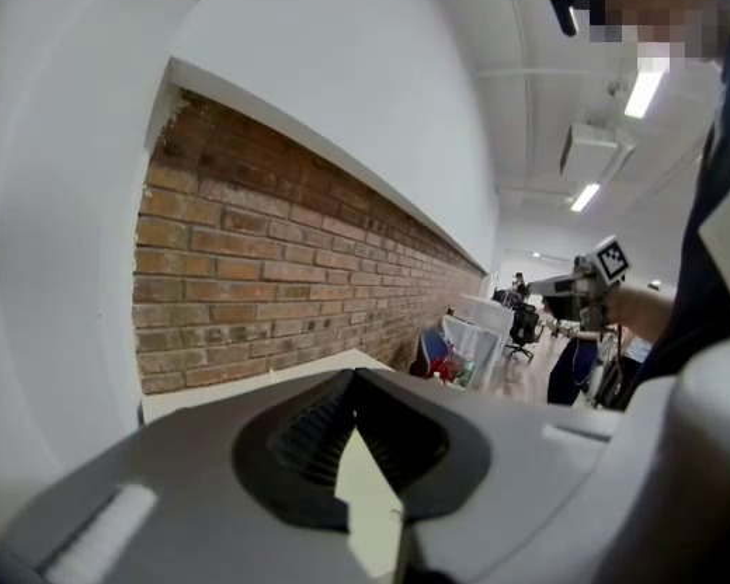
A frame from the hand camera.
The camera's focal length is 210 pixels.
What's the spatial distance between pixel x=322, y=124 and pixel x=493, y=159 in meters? 3.2 metres
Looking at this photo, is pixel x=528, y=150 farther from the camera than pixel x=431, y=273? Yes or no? yes
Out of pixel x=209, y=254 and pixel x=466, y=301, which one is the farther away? pixel x=466, y=301
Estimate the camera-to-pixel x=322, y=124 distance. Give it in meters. 0.4 metres
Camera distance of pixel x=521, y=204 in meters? 3.7 metres
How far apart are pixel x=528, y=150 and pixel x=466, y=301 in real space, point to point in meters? 2.3 metres
